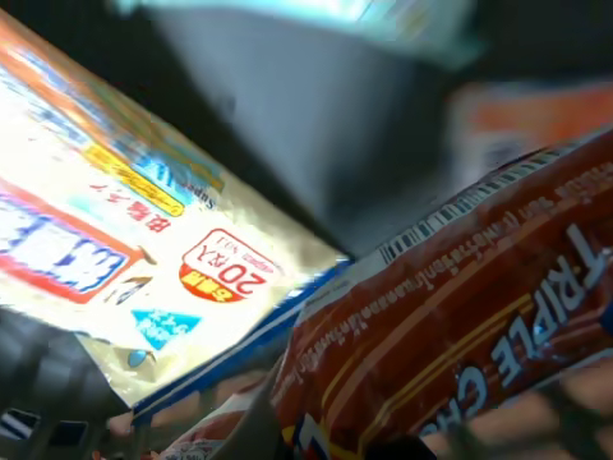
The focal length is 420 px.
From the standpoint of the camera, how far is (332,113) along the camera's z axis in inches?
6.30

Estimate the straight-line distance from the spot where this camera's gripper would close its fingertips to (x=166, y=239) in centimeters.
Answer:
8.3

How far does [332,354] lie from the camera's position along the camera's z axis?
7.5 cm

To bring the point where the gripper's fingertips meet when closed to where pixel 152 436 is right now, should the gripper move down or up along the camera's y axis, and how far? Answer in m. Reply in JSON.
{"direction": "down", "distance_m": 0.065}

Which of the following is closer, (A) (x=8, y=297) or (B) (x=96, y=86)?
(B) (x=96, y=86)

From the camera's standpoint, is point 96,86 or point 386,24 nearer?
point 96,86

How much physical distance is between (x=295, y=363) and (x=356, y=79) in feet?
0.369

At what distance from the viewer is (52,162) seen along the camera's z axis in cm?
12.9

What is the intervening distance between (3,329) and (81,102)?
15.5 cm

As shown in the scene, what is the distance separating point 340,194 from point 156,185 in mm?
74

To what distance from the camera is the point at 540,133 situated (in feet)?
0.463

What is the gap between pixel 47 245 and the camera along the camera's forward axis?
0.483ft

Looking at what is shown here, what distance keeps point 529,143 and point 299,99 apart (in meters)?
0.084

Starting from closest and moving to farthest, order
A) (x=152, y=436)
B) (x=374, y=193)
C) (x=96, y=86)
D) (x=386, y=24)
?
(x=96, y=86) → (x=386, y=24) → (x=374, y=193) → (x=152, y=436)

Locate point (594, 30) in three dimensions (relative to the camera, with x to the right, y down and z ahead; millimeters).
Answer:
(103, -71, 144)

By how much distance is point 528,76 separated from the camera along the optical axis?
5.93 inches

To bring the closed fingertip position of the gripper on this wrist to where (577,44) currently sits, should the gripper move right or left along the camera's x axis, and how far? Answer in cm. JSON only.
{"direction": "right", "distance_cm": 9.6}

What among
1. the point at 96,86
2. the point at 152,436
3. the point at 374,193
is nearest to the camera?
the point at 96,86

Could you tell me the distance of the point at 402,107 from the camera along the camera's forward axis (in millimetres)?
158

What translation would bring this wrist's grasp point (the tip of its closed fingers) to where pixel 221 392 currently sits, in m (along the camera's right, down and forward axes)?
(-0.042, 0.045, 0.106)

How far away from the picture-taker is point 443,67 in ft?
0.493

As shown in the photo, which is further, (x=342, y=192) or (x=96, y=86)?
(x=342, y=192)

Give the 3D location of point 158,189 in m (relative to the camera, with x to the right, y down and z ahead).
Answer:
(-0.049, -0.013, 0.139)

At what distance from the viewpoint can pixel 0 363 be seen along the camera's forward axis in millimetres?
215

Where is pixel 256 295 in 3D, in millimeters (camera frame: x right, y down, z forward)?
(-22, 28, 180)

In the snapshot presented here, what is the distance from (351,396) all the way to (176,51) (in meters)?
0.135

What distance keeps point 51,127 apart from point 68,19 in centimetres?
5.1
